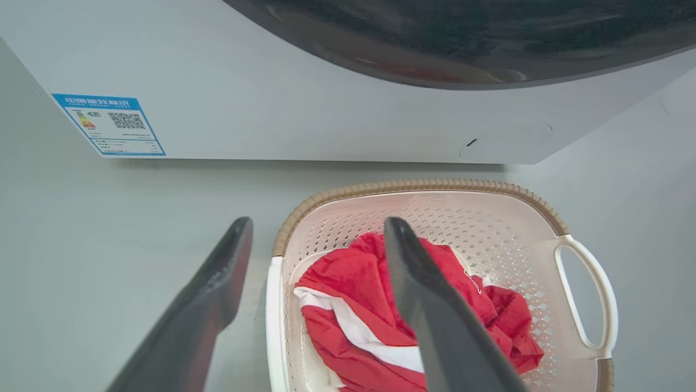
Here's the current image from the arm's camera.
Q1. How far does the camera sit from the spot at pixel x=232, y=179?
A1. 411 millimetres

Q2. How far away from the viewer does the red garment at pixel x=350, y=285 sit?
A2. 339 millimetres

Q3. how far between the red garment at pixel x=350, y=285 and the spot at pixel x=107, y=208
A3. 291 millimetres

